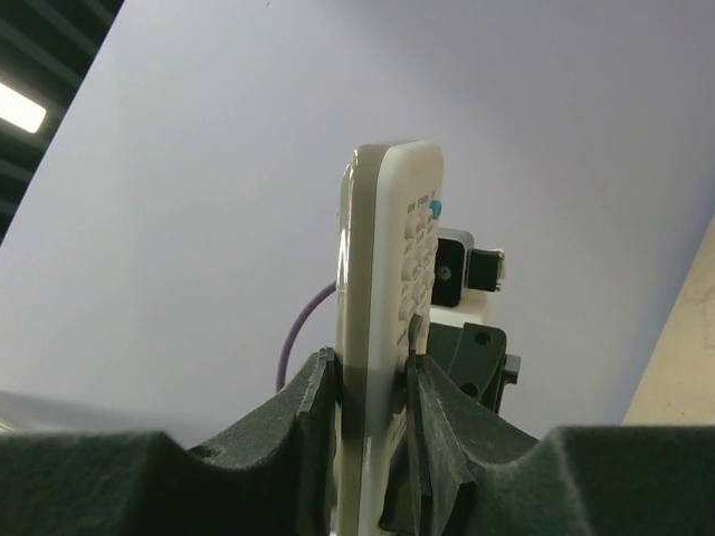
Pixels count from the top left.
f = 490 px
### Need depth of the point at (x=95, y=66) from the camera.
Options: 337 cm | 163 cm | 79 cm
79 cm

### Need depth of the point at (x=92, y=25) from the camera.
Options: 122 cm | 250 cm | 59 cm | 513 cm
250 cm

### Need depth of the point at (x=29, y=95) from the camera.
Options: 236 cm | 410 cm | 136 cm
236 cm

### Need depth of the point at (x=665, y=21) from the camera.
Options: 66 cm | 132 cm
66 cm

